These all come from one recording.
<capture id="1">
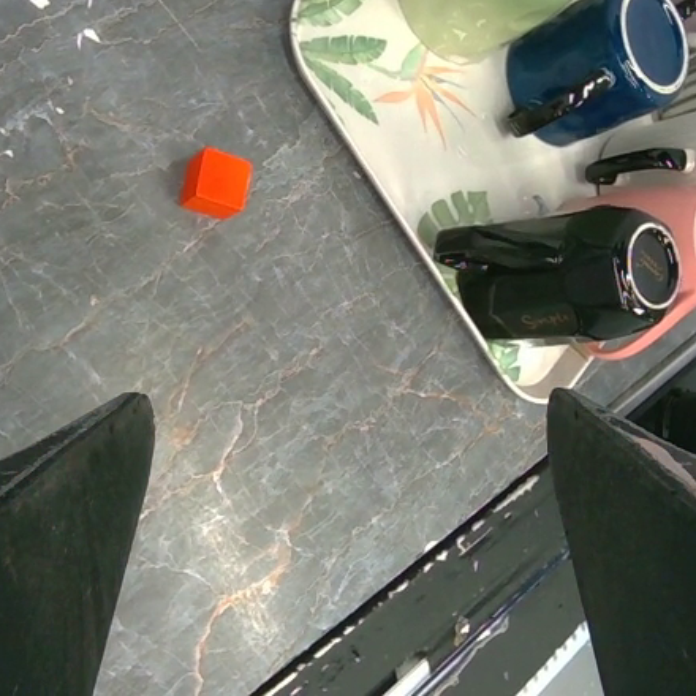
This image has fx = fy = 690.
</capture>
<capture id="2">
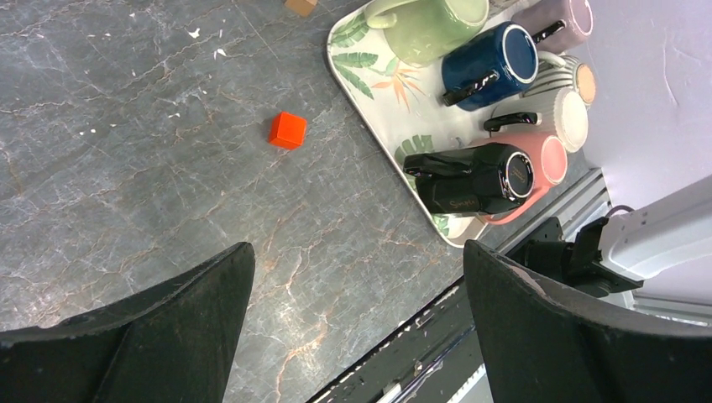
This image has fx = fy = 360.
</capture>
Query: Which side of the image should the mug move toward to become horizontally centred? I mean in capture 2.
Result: left
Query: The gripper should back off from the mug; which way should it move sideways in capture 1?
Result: left
